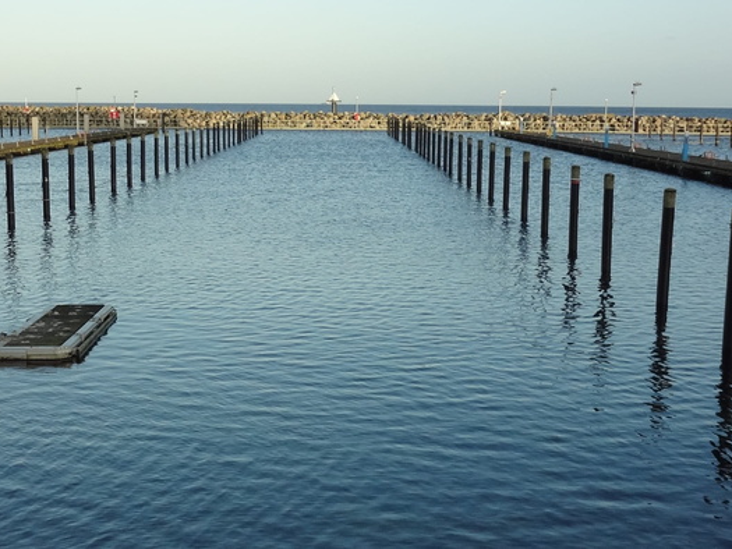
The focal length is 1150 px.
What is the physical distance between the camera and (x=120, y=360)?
21610 mm

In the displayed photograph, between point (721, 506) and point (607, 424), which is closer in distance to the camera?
point (721, 506)

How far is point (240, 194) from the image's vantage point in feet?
204

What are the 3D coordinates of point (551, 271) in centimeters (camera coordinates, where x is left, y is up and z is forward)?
(-549, 10, 3428)

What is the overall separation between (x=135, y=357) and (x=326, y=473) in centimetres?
785

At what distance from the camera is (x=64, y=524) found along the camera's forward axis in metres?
13.0

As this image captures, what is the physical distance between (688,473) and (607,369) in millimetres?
6104

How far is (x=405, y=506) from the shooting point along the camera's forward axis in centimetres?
1392

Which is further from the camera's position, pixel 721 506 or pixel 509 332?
pixel 509 332

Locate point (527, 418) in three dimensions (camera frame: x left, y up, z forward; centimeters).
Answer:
(-252, -225, 1804)

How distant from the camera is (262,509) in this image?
13.7 metres

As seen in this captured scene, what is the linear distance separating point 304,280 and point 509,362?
1085 centimetres

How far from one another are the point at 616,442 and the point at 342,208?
128 feet

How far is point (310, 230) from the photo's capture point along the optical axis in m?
45.3

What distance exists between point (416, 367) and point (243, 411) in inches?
171

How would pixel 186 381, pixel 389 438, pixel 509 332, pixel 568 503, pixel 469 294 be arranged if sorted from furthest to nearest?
pixel 469 294 > pixel 509 332 > pixel 186 381 > pixel 389 438 > pixel 568 503

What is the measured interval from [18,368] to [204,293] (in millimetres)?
8984

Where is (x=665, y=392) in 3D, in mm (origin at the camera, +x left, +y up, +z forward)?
(-5189, -2041, 20134)

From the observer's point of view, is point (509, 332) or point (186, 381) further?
point (509, 332)

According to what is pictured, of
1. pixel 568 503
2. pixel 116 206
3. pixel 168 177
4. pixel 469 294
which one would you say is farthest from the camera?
pixel 168 177

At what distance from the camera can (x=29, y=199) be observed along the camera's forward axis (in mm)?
56864

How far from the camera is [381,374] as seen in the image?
2068cm

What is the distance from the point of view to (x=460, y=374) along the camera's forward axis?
20.9 metres
